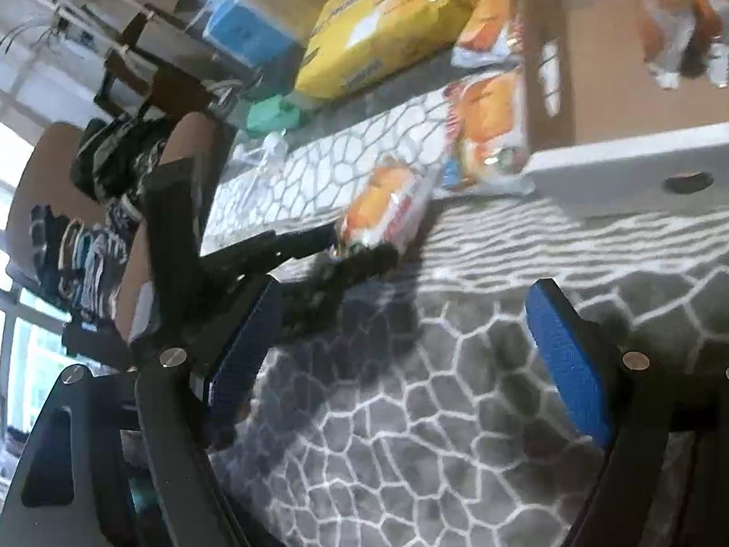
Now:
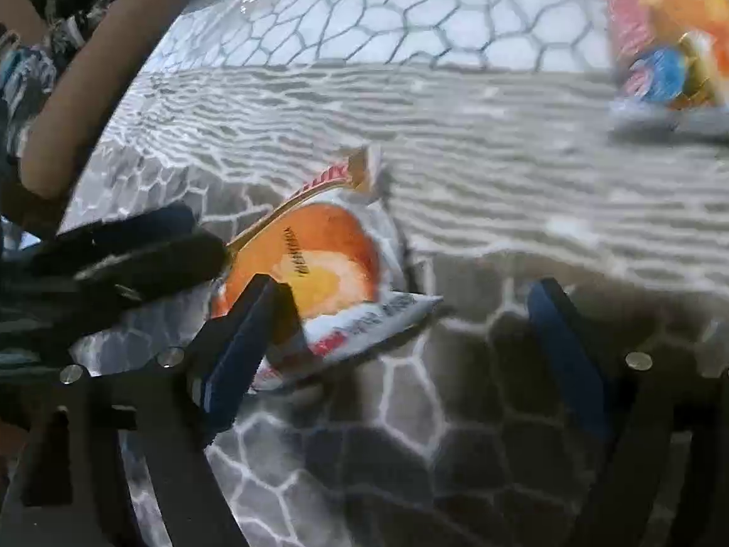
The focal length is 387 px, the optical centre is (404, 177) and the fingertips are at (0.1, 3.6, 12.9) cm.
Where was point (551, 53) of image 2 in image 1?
[429, 170]
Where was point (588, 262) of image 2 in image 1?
[454, 288]
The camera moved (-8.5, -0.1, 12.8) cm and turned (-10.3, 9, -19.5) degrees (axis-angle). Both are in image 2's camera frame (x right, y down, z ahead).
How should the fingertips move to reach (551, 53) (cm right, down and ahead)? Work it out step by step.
Match in image 1: (429, 170)
Lens distortion: too large to triangulate
Depth by eye ~ 16.2 cm
Right of the camera ~ 6.7 cm
Down from the camera ~ -5.7 cm
From the fingertips = (right, down, depth) - fingertips = (6.7, -5.7, 16.2) - (0.1, 3.6, 12.9) = (6.6, -9.3, 3.3) cm
Is that point where the fingertips would close? no
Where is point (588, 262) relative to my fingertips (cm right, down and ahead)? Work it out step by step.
Match in image 1: (454, 288)
Lens distortion: significant, but it mostly cancels in the depth
With the camera's turn undone = (454, 288) rotated by (10.3, -9, 19.5) degrees = (366, 216)
Disparity in x = 366 - 588 = -222 px
Pixels from centre = 366 - 404 = -38 px
Depth = (focal length * move right - pixels from centre * move ahead) / disparity = (387 * (-8.5) - (-38) * 12.8) / (-222) = (-3289.5 - (-486.4)) / (-222) = -2803.1 / (-222) = 12.6 cm
Right of the camera ~ 6.6 cm
Down from the camera ~ 3.1 cm
From the fingertips = (right, down, depth) - fingertips = (6.6, 3.1, 12.6) - (0.1, 3.6, 12.9) = (6.5, -0.5, -0.3) cm
Is that point where the fingertips would close? no
